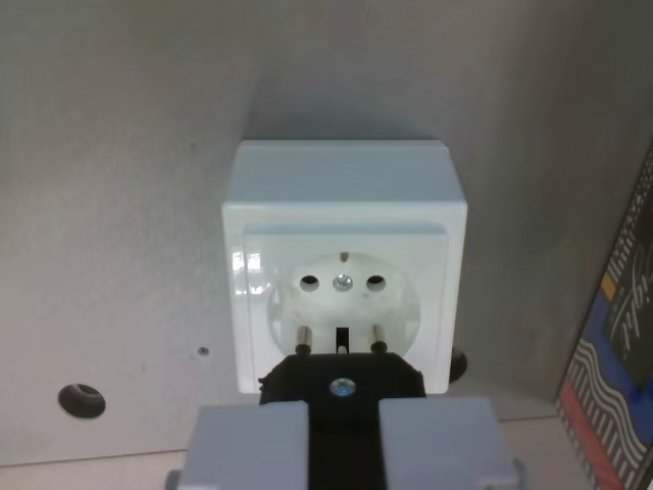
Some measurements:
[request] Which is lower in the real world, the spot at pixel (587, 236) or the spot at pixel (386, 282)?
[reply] the spot at pixel (587, 236)
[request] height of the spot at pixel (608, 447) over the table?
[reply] 42 millimeters
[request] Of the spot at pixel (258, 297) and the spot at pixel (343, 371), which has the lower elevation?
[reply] the spot at pixel (258, 297)
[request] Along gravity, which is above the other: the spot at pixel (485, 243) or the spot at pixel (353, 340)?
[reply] the spot at pixel (353, 340)
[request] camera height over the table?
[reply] 183 millimeters
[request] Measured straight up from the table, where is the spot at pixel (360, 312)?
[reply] 33 millimeters
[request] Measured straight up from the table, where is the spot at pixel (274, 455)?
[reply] 114 millimeters
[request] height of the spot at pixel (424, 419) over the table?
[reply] 107 millimeters
